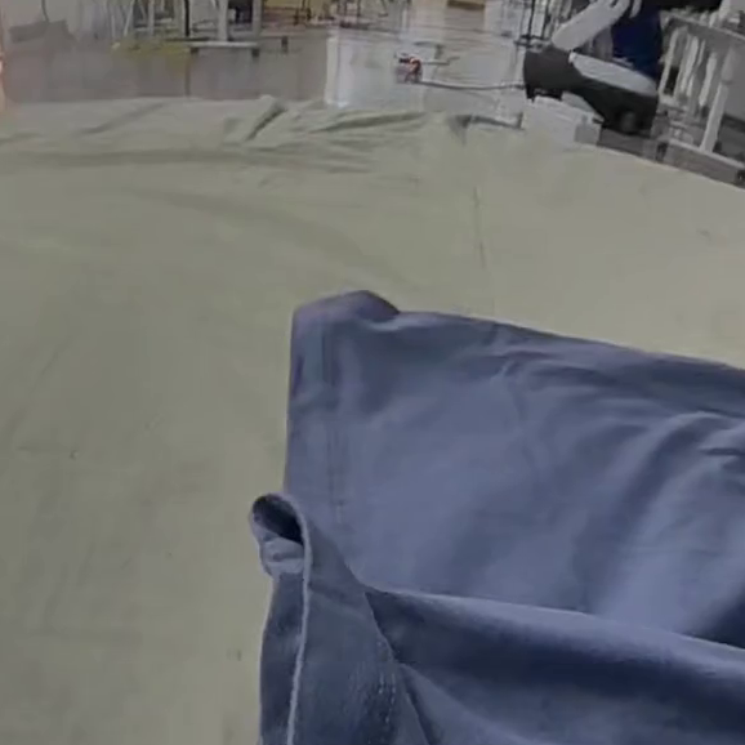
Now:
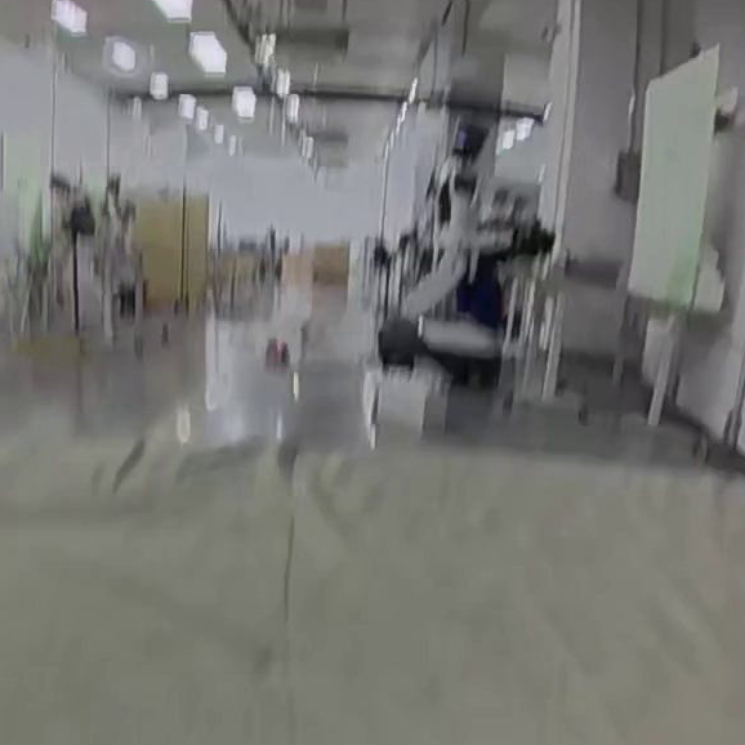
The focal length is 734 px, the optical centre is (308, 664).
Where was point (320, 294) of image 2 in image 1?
[455, 20]
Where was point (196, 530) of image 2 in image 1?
[357, 179]
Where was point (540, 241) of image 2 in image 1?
out of view
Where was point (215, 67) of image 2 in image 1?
out of view
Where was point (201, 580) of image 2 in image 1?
[369, 225]
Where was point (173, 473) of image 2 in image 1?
[322, 127]
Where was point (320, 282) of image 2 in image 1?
[455, 9]
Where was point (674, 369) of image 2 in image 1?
out of view
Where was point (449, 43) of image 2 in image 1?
out of view
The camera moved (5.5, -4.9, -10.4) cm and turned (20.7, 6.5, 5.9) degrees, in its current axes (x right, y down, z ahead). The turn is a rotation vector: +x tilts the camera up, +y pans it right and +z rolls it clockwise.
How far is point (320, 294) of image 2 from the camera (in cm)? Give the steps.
Match in image 1: (455, 20)
Lens distortion: too large to triangulate
Depth by eye ≈ 589.7 cm
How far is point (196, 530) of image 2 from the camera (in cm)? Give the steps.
Match in image 1: (357, 179)
Lens distortion: too large to triangulate
Depth by eye ≈ 69.9 cm
